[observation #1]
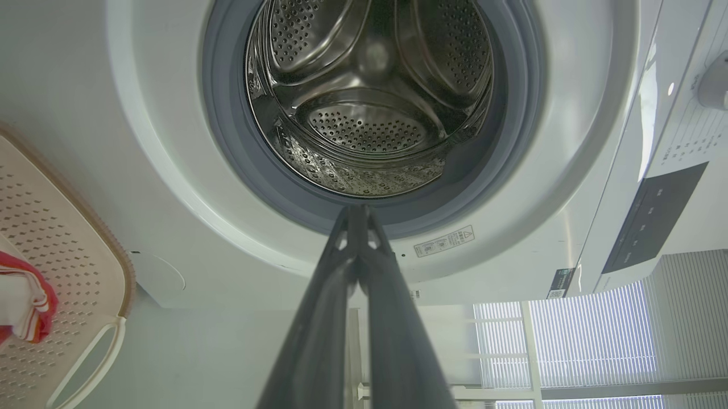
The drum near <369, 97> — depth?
70.3 cm
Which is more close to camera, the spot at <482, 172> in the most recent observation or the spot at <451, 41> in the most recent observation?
The spot at <482, 172> in the most recent observation
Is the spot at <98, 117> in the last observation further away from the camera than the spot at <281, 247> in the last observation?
No
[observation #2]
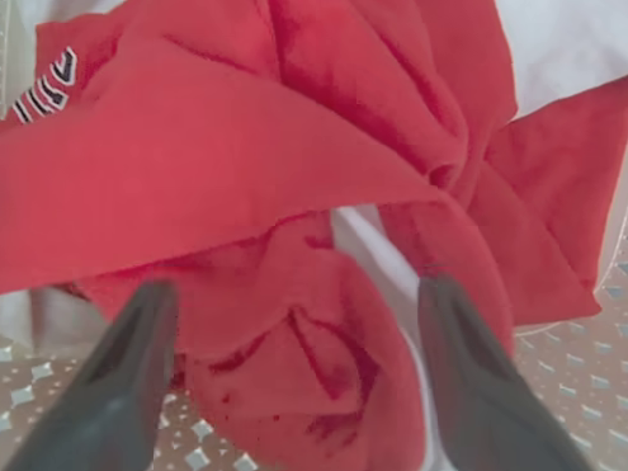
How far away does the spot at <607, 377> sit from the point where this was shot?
23.1 cm
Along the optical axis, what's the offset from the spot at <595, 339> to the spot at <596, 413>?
-4.0 cm
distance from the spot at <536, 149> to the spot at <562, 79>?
3.1 cm
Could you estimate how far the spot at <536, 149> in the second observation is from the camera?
26.0 cm
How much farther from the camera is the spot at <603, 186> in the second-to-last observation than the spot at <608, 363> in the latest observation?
5.2 cm
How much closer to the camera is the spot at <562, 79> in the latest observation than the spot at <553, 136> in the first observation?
4.0 cm
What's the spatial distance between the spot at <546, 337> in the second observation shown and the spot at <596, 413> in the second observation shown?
5.6 cm
